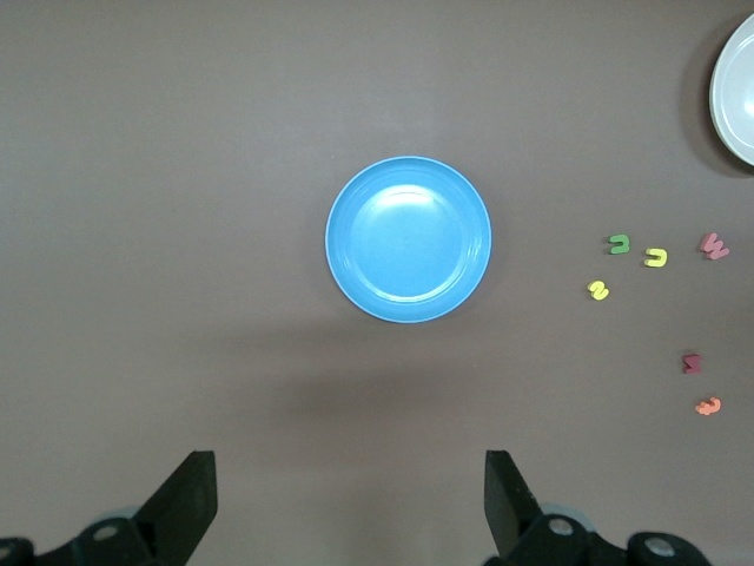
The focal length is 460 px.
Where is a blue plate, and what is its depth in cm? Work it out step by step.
Pixel: (409, 239)
Edge pixels: (371, 165), (445, 314)
Size in pixels = sqrt((445 - 371)**2 + (314 - 165)**2) = 166 px
True size ~ 19.9 cm
Distance = focal length * true size / size in pixels = 460 * 19.9 / 166 = 55.1 cm
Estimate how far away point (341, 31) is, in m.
0.526
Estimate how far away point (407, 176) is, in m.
0.546
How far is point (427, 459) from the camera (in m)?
0.610
